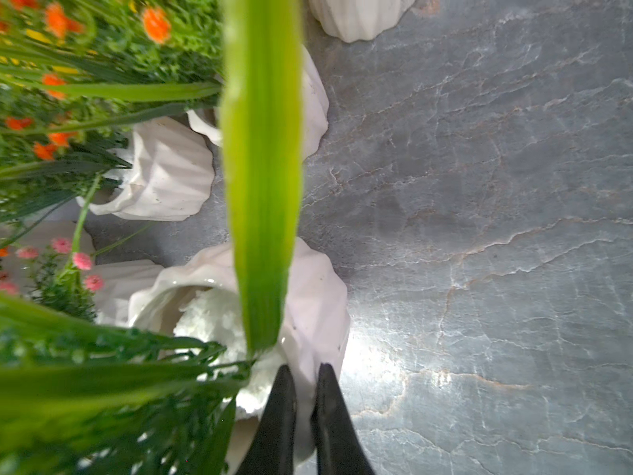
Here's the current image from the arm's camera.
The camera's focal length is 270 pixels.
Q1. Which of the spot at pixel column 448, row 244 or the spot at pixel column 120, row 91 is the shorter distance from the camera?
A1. the spot at pixel column 120, row 91

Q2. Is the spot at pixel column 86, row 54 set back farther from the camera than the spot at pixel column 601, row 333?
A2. no

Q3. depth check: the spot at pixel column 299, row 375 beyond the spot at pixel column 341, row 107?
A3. no

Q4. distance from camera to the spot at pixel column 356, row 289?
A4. about 22.5 centimetres

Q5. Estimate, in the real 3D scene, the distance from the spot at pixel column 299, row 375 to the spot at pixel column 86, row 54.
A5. about 13.9 centimetres

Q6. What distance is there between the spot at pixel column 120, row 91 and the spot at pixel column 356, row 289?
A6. about 19.2 centimetres

